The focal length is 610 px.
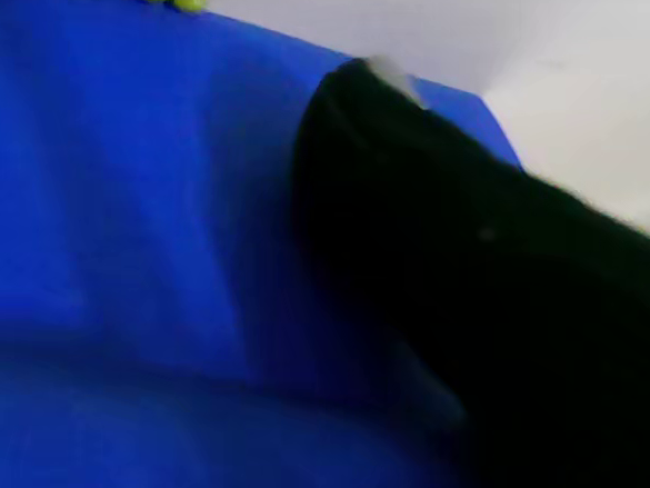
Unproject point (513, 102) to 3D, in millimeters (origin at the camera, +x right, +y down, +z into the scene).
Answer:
(39, -30, 140)

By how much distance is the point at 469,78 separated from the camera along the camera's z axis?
132 millimetres

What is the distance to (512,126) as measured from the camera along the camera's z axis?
148 mm

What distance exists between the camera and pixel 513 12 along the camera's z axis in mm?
115

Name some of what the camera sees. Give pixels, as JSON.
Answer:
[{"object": "scraper", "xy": [23, 193]}]

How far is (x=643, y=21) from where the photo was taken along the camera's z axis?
0.391 feet

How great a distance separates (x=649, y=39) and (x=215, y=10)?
0.079 m

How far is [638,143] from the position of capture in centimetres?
15.7

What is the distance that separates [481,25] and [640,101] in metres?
0.044

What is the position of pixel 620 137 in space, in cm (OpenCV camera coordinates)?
(6.5, -2.4, 15.3)

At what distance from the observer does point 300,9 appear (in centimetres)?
11.1

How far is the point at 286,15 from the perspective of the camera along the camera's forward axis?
0.112 metres

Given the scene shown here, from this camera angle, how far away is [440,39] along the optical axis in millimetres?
121
